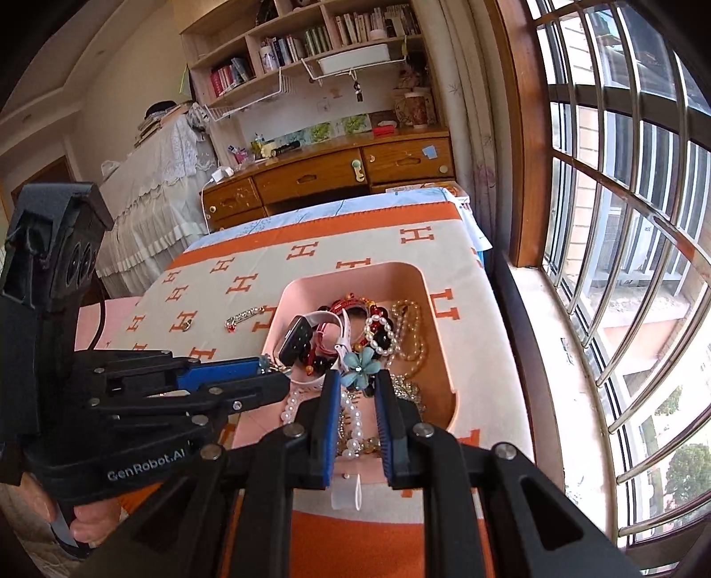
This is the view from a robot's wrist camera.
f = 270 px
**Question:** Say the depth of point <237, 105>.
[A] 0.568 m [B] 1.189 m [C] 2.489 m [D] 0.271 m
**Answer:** [B] 1.189 m

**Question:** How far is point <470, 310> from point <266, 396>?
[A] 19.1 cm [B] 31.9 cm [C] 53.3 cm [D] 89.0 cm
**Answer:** [A] 19.1 cm

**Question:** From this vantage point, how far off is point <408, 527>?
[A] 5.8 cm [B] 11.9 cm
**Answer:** [B] 11.9 cm

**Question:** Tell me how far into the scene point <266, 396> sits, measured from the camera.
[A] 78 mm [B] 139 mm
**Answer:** [B] 139 mm

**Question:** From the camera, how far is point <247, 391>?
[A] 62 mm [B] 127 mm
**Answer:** [B] 127 mm

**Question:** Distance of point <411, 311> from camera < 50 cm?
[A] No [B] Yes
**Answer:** [B] Yes

